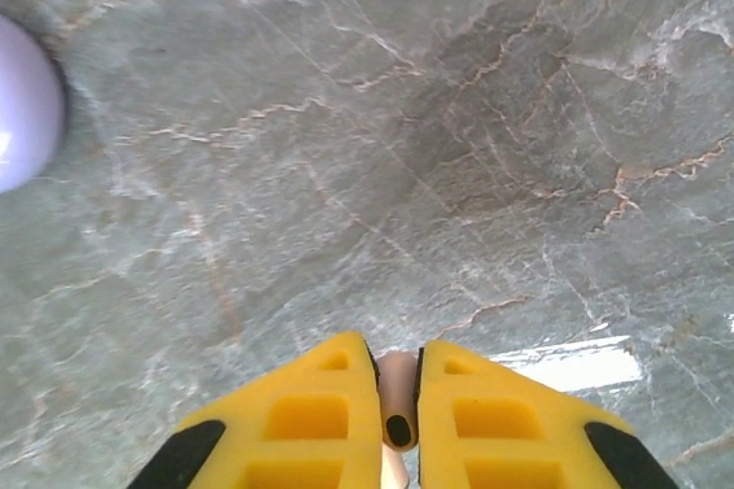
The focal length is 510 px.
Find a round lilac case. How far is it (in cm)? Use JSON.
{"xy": [22, 84], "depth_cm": 12.2}
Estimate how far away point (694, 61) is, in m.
0.107
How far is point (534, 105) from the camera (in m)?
0.115
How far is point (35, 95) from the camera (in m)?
0.124
